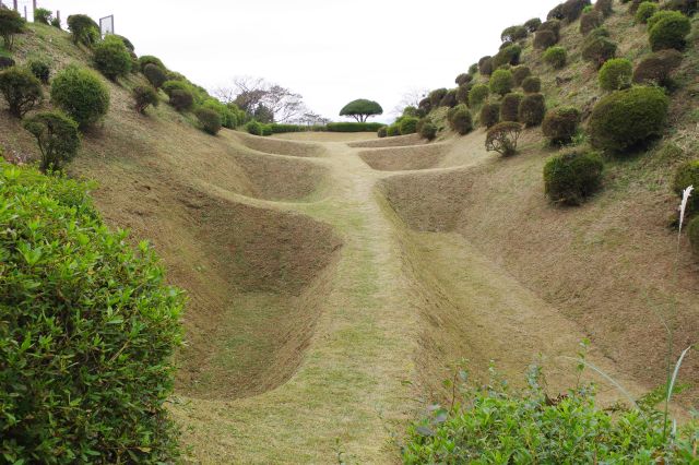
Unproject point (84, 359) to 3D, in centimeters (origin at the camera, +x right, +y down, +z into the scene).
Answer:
(-159, 76, 254)

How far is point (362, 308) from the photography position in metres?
7.71

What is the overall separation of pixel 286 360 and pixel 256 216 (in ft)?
20.7

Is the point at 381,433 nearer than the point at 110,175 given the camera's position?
Yes

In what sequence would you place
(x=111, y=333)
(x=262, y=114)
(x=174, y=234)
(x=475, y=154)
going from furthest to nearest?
(x=262, y=114) → (x=475, y=154) → (x=174, y=234) → (x=111, y=333)

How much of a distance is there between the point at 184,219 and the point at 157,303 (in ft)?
29.7

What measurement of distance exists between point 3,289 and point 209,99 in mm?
26407

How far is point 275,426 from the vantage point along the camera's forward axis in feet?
15.7

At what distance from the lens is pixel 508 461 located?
2359mm

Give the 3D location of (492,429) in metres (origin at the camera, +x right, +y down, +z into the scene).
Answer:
(0.86, 1.20, 2.57)

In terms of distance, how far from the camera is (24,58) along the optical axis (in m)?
14.9

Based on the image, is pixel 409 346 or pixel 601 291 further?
pixel 601 291

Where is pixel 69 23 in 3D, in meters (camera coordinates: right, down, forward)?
(-12.35, -9.22, 18.69)

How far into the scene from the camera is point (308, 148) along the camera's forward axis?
82.1 ft

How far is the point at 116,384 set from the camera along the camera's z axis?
8.79ft

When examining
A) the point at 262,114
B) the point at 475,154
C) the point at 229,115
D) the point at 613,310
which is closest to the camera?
the point at 613,310

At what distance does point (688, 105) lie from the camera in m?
12.3

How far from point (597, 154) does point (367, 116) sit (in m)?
52.8

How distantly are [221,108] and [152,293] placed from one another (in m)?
24.8

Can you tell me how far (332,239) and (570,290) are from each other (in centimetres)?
576

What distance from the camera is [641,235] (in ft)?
30.8

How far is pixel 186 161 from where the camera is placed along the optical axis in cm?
1488

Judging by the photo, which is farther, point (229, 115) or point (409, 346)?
point (229, 115)
